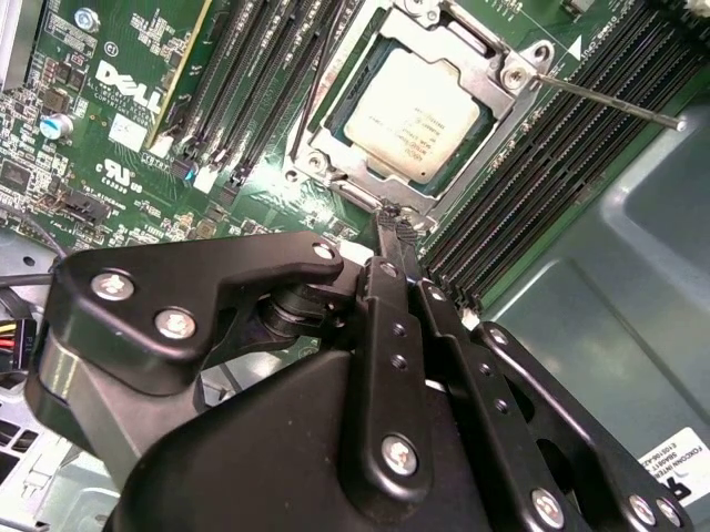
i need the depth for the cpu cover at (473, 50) 16.0 cm
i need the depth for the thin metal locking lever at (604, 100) 12.9 cm
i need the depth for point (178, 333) 7.1 cm
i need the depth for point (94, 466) 16.2 cm
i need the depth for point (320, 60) 16.6 cm
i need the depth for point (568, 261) 19.4 cm
